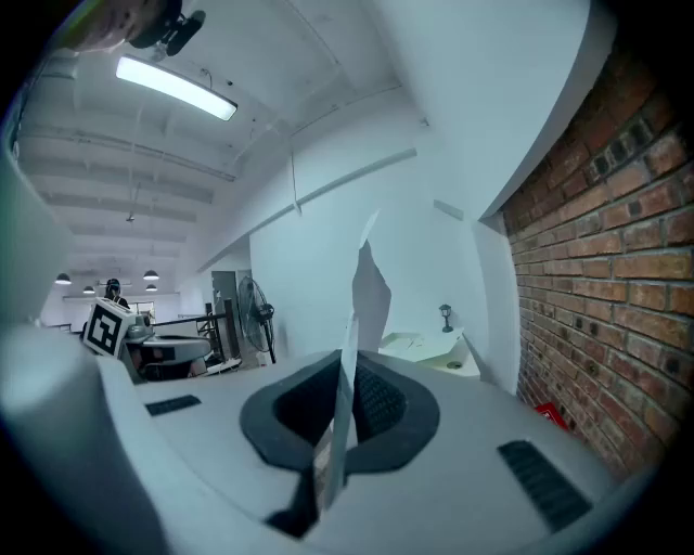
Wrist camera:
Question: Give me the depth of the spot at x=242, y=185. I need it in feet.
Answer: 7.5 feet

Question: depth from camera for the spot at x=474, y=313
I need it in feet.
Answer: 3.1 feet

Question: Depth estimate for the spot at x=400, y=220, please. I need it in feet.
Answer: 4.0 feet

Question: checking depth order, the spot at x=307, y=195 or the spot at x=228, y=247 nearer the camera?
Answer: The spot at x=307, y=195

